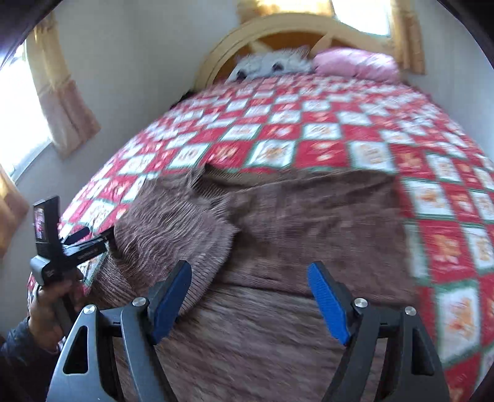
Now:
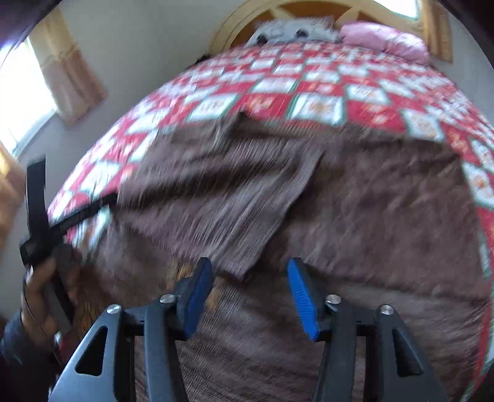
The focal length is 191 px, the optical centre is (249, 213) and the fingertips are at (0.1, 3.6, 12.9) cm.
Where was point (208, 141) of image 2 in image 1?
[182, 190]
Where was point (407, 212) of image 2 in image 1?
[332, 236]
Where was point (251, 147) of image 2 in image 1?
[212, 195]
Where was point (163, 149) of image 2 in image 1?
[149, 194]
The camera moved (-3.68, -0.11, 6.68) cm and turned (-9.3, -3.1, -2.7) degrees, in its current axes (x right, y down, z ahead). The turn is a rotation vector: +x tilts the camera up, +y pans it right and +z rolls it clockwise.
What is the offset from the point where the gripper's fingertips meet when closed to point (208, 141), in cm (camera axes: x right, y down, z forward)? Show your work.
Same point in image 1: (182, 190)
Lens distortion: too large to triangulate
Depth by eye ~ 21.6 cm
Right of the camera ~ -5.0 cm
Down from the camera ~ -8.7 cm
From the fingertips = (right, down, depth) - fingertips = (-5.0, -8.7, 21.6) - (0.1, 3.6, 12.9) = (-5.1, -12.3, 8.7) cm
Between the fingers? no
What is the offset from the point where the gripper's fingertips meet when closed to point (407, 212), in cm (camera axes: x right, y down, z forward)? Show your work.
Same point in image 1: (332, 236)
Lens distortion: too large to triangulate
Depth by eye ~ 11.3 cm
Right of the camera ~ 12.6 cm
Down from the camera ~ -0.1 cm
From the fingertips = (right, down, depth) - fingertips = (12.6, -0.1, 11.3) - (0.1, 3.6, 12.9) = (12.5, -3.7, -1.6) cm
Between the fingers? no
